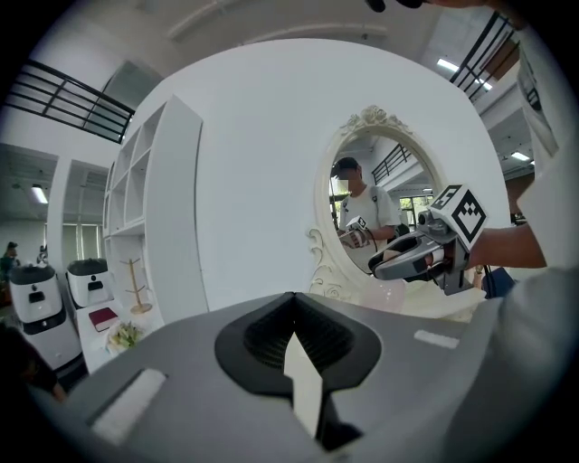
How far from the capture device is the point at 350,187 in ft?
1.470

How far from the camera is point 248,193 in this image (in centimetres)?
51.5

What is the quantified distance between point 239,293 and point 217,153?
0.657m

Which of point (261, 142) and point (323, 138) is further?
point (261, 142)

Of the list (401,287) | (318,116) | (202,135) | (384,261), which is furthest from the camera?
(202,135)

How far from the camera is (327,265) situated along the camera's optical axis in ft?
1.411

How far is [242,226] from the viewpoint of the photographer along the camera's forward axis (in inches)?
20.53

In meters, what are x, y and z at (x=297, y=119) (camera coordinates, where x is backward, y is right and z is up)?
(-0.463, 0.026, 0.447)

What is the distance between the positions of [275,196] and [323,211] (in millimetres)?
180

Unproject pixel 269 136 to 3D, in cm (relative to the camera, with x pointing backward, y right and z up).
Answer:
(-49.4, -8.8, 38.8)

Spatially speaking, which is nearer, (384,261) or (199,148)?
(384,261)

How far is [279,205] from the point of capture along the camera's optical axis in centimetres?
48.2

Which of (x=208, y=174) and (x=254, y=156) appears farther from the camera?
(x=208, y=174)

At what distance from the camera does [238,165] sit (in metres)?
0.529

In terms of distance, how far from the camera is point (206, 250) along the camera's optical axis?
0.574 m

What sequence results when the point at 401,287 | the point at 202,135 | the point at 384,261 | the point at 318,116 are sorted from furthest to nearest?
the point at 202,135, the point at 318,116, the point at 401,287, the point at 384,261

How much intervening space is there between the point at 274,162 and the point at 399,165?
480mm

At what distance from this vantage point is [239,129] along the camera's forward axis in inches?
20.96

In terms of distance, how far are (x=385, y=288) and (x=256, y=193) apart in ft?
1.897

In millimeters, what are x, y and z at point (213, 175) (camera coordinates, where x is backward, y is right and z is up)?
(-564, -362, 255)

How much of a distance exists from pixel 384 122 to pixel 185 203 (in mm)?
892

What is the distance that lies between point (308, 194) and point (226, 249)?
1.310 ft

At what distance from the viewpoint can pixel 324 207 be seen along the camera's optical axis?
0.433 meters
